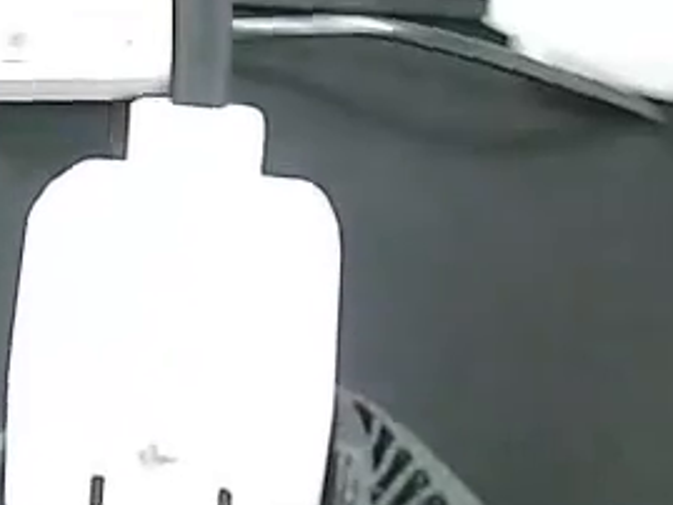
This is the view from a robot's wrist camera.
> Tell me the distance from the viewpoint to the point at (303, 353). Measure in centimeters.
12.0 cm
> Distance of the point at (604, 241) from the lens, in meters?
0.297 m
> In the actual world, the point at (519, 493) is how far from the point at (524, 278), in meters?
0.053 m
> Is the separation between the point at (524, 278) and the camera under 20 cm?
no
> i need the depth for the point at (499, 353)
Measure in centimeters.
27.8 cm
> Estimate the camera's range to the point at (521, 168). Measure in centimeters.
29.9 cm
